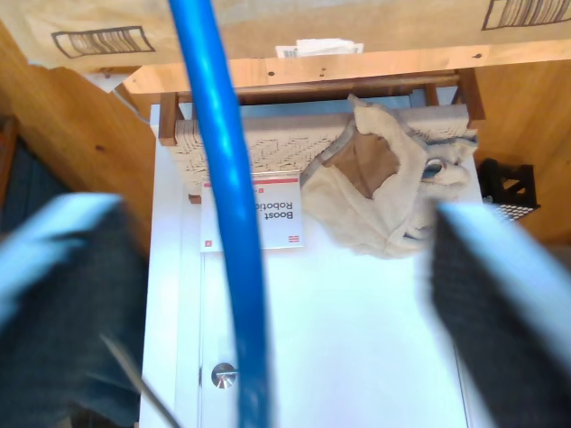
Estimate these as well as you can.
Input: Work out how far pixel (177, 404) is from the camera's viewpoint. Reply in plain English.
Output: I'd say 1.54 metres.
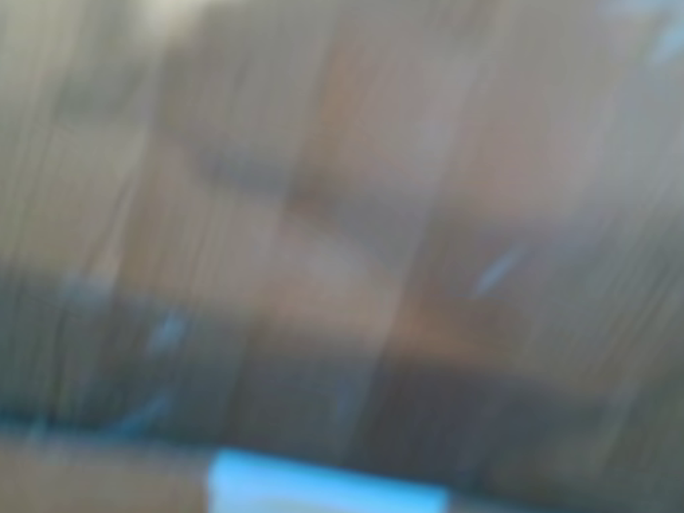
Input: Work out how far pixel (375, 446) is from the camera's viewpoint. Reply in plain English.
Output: I'd say 0.29 metres.
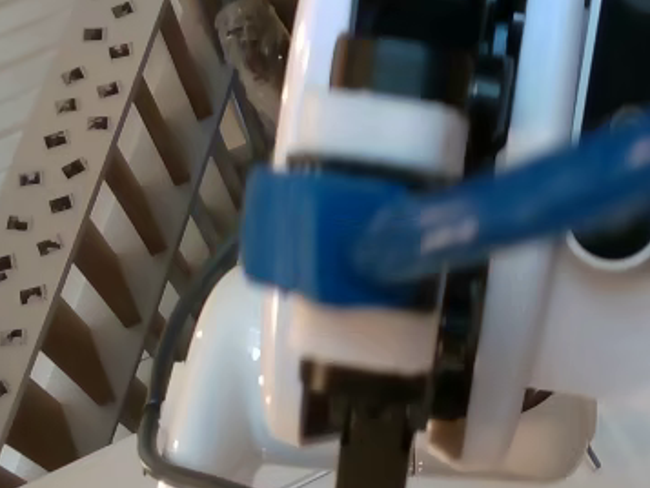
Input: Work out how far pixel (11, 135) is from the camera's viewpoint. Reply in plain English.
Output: I'd say 3.80 metres.
